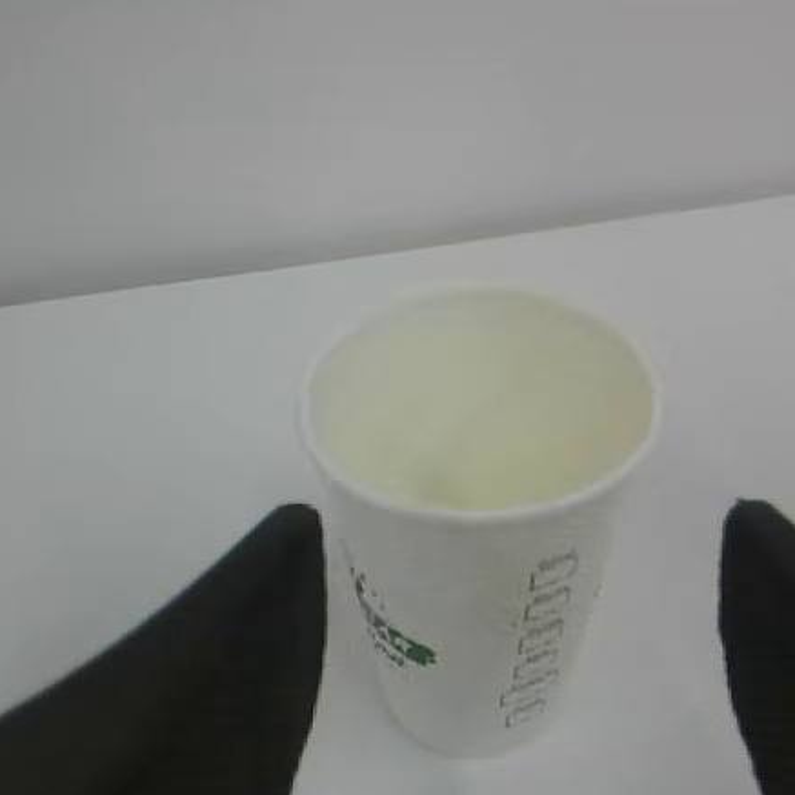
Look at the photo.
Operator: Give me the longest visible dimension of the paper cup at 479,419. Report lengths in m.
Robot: Roughly 0.115 metres
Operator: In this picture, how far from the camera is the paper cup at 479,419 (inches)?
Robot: Roughly 10.4 inches
